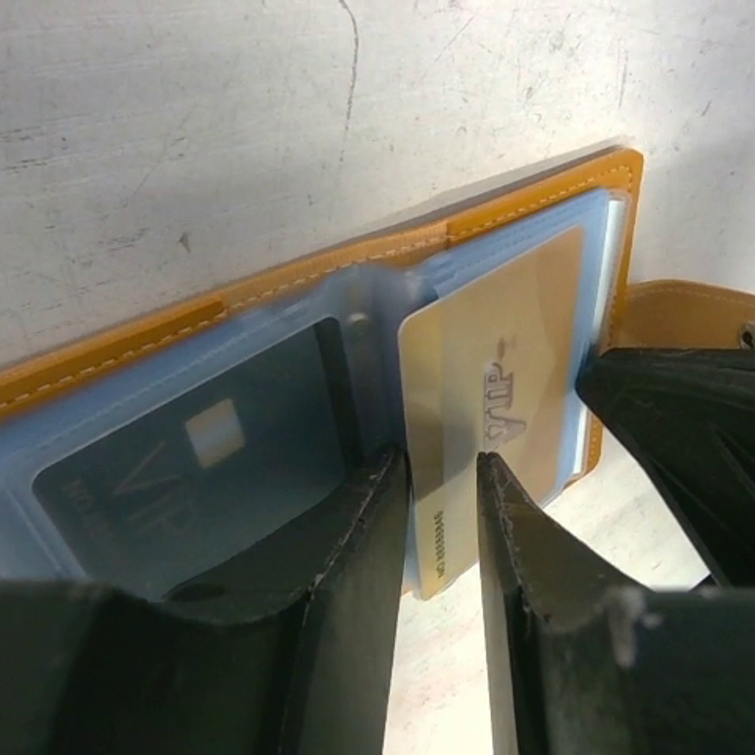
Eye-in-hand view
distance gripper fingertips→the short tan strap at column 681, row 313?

Close to 7.3 cm.

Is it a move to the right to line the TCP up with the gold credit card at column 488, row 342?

Yes.

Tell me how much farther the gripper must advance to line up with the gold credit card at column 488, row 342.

Estimated 1.9 cm.

